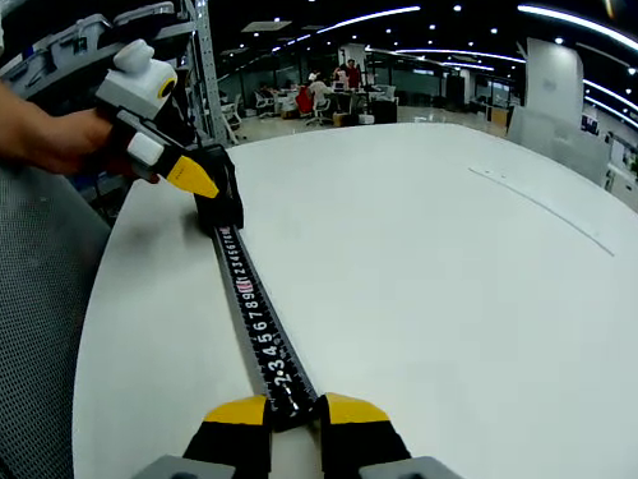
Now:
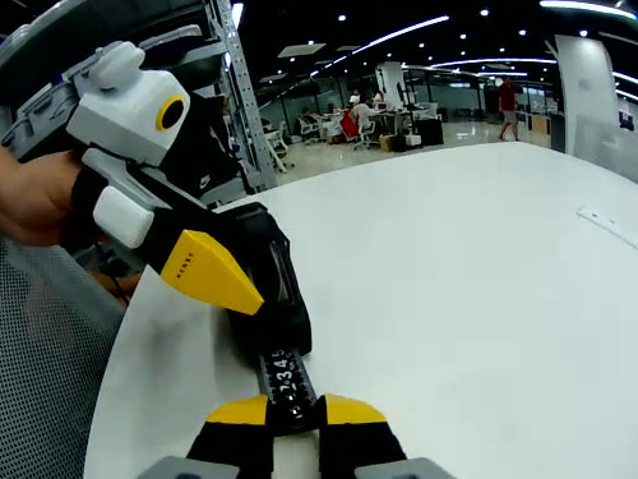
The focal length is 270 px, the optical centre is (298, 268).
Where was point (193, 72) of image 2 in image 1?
[163, 46]
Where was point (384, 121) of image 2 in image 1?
[340, 100]
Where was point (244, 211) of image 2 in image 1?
[210, 147]
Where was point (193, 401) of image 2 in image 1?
[169, 257]
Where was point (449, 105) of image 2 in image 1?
[409, 89]
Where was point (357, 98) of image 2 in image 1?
[316, 76]
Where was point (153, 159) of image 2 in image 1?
[152, 115]
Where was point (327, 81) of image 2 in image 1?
[288, 57]
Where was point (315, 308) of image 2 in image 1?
[248, 210]
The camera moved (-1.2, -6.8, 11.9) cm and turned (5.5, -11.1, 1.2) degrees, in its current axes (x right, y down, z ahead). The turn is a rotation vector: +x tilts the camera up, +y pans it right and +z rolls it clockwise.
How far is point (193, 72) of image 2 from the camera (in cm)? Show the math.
In image 1: (163, 46)
Lens distortion: too large to triangulate
Depth ≈ 82.5 cm
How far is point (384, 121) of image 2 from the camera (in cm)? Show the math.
In image 1: (340, 100)
Lens distortion: too large to triangulate
Depth ≈ 399.0 cm
